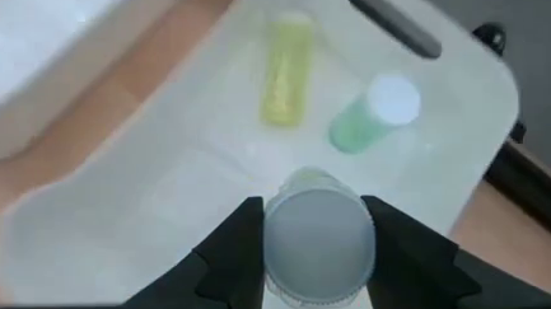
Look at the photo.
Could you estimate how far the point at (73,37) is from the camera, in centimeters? 18.7 cm
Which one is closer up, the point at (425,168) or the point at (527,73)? the point at (425,168)
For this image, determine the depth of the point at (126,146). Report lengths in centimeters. 19.8 cm
